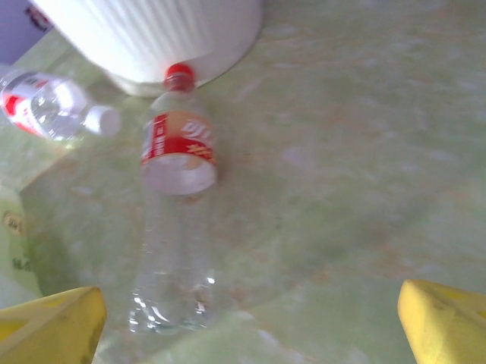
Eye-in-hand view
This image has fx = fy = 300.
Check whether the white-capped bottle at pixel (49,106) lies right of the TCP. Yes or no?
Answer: No
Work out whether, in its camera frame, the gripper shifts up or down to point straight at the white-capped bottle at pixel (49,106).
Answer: Up
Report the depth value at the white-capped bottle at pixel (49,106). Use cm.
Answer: Approx. 30.2 cm
